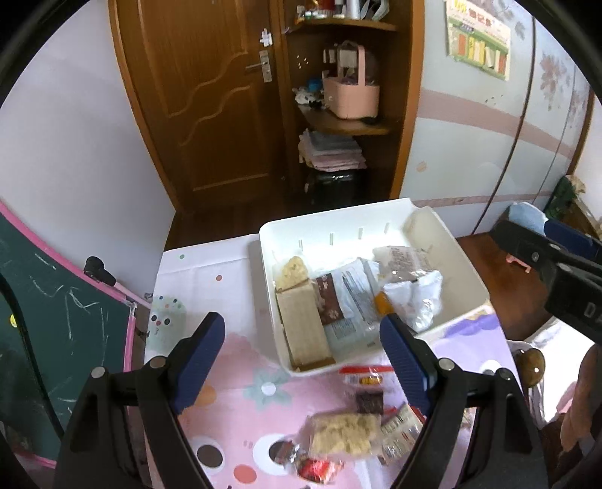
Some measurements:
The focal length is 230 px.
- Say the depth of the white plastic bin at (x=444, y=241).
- approximately 35.0cm
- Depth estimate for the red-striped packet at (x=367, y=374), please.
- approximately 26.3cm
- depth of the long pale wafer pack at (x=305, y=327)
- approximately 30.9cm
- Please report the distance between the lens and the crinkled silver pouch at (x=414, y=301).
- approximately 27.7cm
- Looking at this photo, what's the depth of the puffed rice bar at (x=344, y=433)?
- approximately 21.8cm
